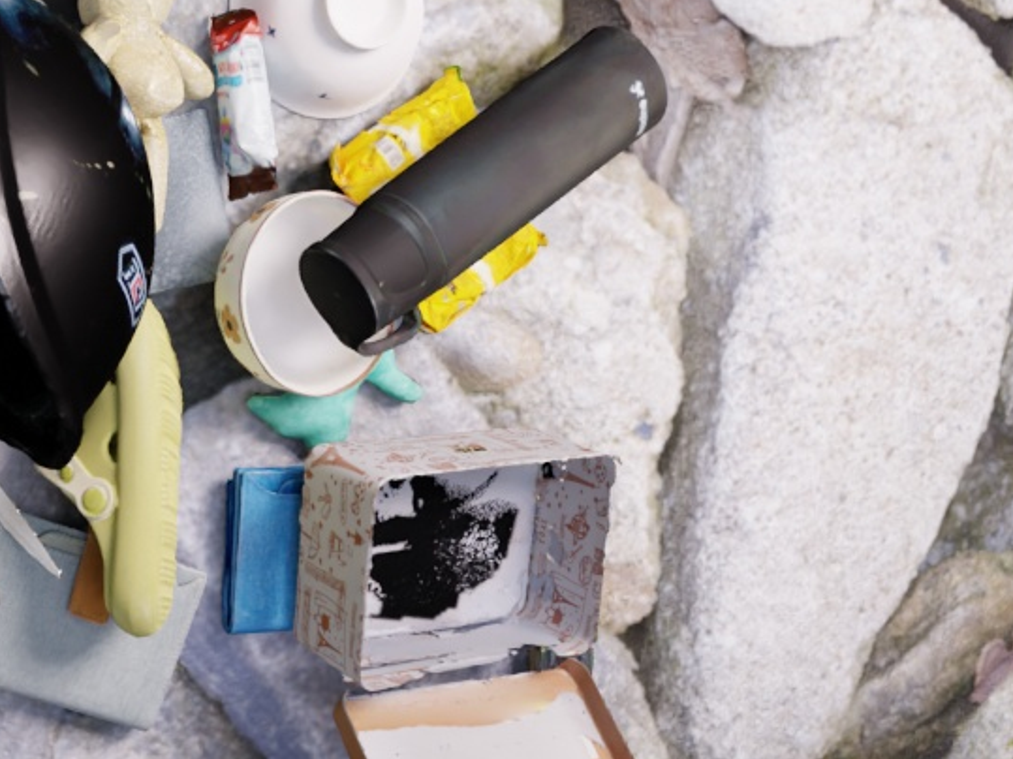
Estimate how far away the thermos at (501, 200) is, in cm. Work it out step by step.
Opposite edges: (324, 319), (648, 49)
True span parallel to the image plane ≈ 23.8 cm
Span in the image = √((648 − 324)² + (319 − 49)²) = 422 px
Focal length ≈ 1720 px
Depth = focal length × true span ÷ span in the image = 1720 × 23.8 ÷ 422 = 97.0 cm
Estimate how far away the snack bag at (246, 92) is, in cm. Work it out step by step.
Opposite edges: (234, 9), (252, 194)
True span parallel to the image plane ≈ 10.4 cm
Span in the image = √((252 − 234)² + (194 − 9)²) = 186 px
Depth = focal length × true span ÷ span in the image = 1720 × 10.4 ÷ 186 = 96.2 cm
